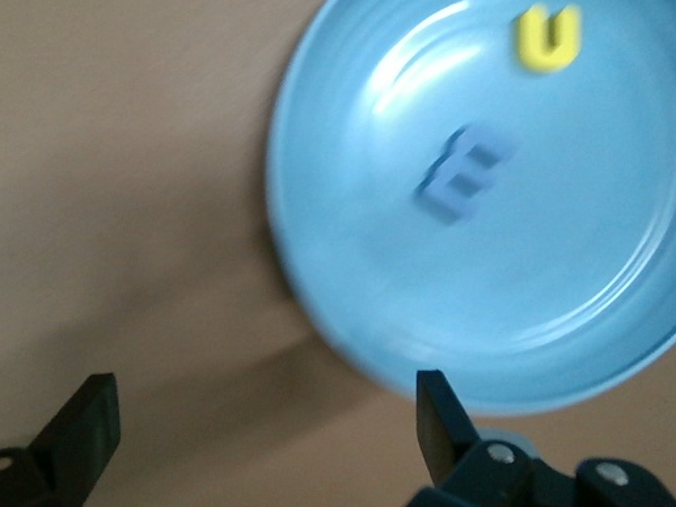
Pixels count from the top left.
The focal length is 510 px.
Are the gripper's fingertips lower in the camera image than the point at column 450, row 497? no
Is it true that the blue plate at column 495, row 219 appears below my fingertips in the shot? no
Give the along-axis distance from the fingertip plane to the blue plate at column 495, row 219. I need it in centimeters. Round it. 5
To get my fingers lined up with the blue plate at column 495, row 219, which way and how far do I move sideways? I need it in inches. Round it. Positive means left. -4
